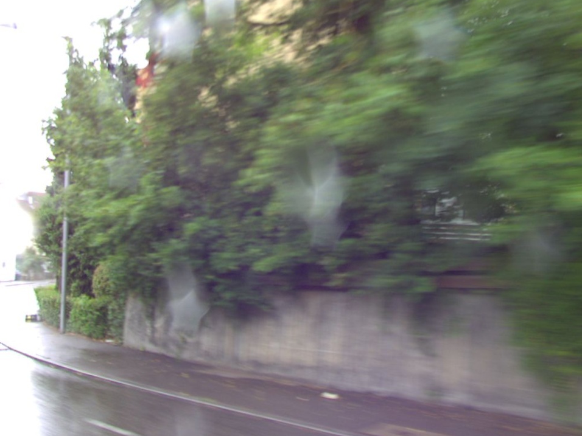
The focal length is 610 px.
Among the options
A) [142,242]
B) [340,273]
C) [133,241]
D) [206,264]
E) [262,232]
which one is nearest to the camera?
[340,273]

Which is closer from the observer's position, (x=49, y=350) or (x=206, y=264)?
(x=206, y=264)

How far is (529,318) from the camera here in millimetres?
6349

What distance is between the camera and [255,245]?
889 centimetres

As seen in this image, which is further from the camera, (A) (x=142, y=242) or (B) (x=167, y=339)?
(B) (x=167, y=339)

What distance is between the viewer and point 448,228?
24.7ft

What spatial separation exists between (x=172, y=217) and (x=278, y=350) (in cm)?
290

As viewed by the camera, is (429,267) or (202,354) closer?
(429,267)

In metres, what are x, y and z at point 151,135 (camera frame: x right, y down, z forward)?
(-2.40, -1.38, 10.46)

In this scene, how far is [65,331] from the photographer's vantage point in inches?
582

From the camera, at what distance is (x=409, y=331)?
760 cm

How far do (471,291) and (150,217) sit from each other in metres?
5.26

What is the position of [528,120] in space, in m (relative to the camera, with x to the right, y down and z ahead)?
(2.19, -0.87, 5.93)

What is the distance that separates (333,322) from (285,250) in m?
1.18

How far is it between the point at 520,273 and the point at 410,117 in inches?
77.3

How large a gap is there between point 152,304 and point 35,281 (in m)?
17.0

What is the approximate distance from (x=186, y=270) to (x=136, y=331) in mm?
2722

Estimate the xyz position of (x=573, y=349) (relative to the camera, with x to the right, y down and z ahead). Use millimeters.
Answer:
(2856, 1309, 6335)

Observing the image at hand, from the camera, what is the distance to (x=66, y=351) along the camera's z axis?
37.0 ft

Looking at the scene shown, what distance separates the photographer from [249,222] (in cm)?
941

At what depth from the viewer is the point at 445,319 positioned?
23.9 feet

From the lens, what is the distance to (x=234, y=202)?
9.57 m

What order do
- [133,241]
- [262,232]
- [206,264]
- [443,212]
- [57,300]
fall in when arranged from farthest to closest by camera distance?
[57,300], [133,241], [206,264], [262,232], [443,212]
